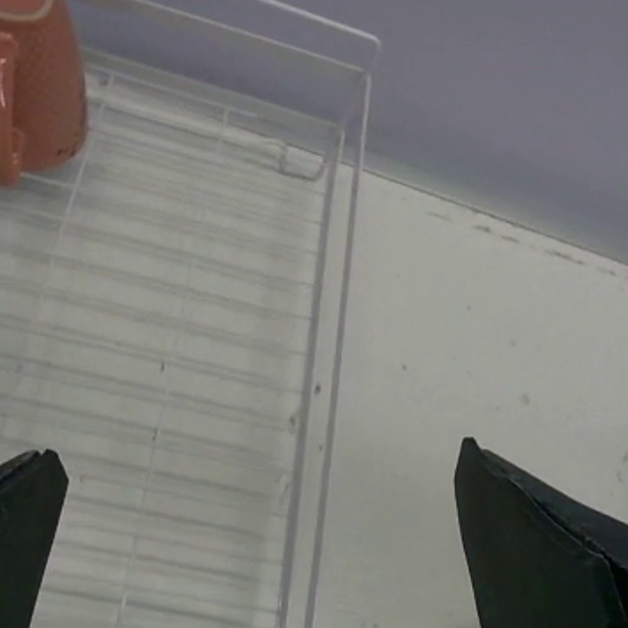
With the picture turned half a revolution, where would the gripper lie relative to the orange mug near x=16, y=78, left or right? left
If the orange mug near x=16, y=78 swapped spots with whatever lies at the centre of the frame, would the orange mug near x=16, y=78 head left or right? right
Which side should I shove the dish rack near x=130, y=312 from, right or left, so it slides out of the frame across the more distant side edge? left
